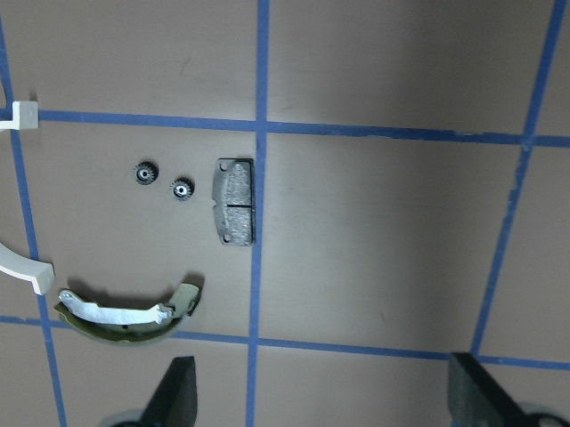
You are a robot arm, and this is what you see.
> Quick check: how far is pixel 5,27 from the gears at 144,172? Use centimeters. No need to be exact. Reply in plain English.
roughly 17 cm
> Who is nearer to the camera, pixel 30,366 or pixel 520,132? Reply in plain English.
Pixel 520,132, I think.
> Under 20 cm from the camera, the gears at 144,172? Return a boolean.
False
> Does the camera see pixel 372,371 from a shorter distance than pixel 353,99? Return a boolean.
False
